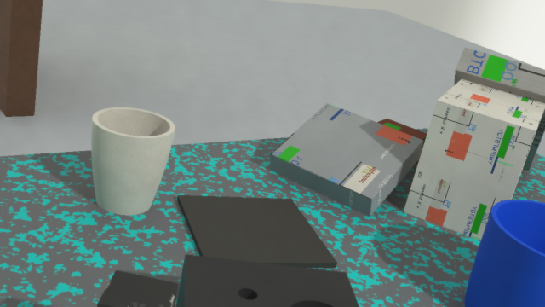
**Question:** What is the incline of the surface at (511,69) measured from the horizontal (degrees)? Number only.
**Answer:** 50

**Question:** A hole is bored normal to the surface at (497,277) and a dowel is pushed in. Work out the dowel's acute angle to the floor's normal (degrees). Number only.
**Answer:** 89

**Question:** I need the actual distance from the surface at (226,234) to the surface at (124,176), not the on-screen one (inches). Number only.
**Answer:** 2.8

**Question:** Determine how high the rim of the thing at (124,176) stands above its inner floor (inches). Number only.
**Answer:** 2.1

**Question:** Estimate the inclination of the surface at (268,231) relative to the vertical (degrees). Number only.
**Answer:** 90

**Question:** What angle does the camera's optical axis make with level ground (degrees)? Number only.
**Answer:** 21

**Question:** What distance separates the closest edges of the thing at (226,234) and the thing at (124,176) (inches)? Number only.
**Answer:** 0.7

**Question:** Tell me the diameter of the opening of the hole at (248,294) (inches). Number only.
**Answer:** 0.3

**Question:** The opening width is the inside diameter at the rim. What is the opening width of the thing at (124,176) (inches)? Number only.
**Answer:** 1.7

